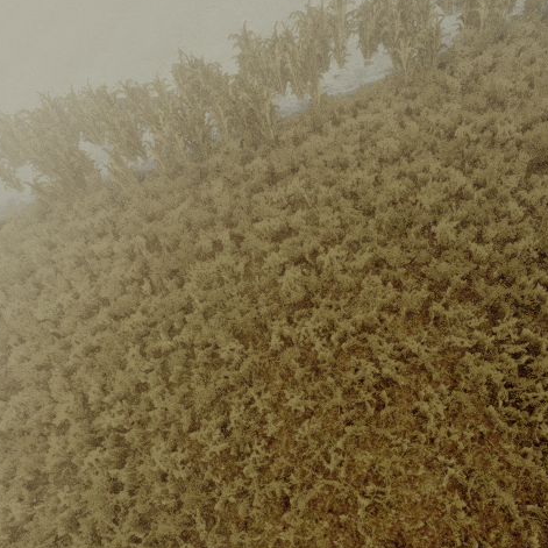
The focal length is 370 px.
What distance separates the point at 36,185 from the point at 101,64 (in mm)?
10992

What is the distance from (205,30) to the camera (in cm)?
1841

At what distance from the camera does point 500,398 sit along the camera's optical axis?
249 inches

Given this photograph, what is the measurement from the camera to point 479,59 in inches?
425

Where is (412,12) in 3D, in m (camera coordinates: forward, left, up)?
(11.55, -4.12, 7.70)

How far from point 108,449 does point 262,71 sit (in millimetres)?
11928

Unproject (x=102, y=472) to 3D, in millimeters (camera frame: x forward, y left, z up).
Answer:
(6898, 3257, -3813)

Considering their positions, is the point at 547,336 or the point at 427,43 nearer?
the point at 547,336

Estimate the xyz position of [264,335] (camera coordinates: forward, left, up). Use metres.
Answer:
(8.03, 0.20, -1.37)

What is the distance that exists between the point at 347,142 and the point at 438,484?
843cm

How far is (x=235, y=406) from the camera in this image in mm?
7093

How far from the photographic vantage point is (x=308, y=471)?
640 centimetres

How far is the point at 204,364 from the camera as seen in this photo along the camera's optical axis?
318 inches

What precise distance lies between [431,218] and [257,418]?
5.82 m

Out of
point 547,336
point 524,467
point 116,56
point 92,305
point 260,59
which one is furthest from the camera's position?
point 116,56

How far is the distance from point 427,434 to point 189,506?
423 centimetres

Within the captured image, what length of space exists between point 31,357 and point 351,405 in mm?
7575

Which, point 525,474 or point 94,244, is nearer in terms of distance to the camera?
point 525,474

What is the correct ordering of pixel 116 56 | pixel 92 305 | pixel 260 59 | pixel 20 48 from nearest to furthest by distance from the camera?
pixel 92 305 → pixel 260 59 → pixel 116 56 → pixel 20 48

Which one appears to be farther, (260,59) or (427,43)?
(260,59)

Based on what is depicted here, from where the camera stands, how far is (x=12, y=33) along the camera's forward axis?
24865 millimetres

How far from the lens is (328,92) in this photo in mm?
12641

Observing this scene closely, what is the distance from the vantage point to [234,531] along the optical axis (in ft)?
19.8
